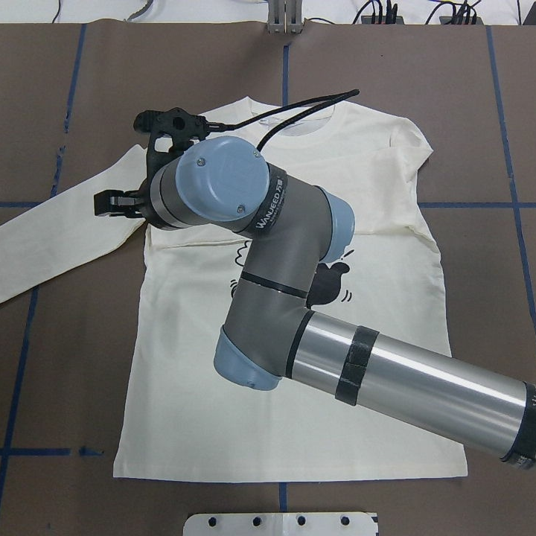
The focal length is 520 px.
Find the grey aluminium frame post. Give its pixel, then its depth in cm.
(284, 16), 98.6 cm
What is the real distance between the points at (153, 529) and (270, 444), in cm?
19.4
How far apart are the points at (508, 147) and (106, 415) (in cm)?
81.1
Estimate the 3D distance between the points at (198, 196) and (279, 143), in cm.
50.4
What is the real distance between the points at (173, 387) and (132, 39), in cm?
68.8
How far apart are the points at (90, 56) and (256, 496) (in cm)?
85.2
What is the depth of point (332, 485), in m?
0.74
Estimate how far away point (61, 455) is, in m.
0.76
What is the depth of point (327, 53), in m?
1.02
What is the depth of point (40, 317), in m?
0.82
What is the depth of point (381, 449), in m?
0.76
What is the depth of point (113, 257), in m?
0.86
